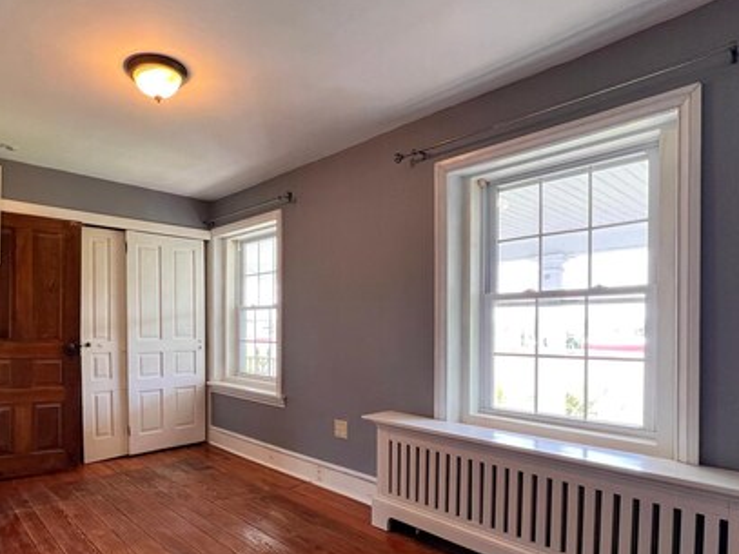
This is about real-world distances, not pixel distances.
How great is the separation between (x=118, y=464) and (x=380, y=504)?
240 centimetres

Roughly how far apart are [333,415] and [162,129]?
2301 mm

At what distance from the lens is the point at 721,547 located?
6.18 ft

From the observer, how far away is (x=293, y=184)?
13.1 feet

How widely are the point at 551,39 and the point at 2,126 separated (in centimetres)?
318

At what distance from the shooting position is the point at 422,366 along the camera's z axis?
303 cm

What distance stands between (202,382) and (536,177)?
3422 millimetres

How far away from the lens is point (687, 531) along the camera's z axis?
1.89m

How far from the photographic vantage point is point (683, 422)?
2.17 metres

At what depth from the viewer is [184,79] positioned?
8.32 feet

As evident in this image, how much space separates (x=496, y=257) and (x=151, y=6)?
84.4 inches

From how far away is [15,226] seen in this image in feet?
11.2

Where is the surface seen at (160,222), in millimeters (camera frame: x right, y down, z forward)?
(-2002, -509, 4401)

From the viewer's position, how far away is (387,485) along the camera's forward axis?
2782 millimetres

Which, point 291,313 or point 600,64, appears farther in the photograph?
point 291,313

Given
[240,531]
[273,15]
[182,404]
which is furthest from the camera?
[182,404]

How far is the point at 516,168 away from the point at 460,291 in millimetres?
728

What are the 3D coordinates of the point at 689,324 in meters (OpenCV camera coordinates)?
(1.26, 0.22, 2.19)

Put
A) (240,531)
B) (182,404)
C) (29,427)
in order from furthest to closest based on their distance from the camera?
1. (182,404)
2. (29,427)
3. (240,531)

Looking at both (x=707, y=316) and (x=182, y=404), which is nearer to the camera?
(x=707, y=316)

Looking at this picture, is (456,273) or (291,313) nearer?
(456,273)

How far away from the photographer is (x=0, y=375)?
10.6 ft

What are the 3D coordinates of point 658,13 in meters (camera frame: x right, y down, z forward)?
(1.14, -1.05, 2.37)
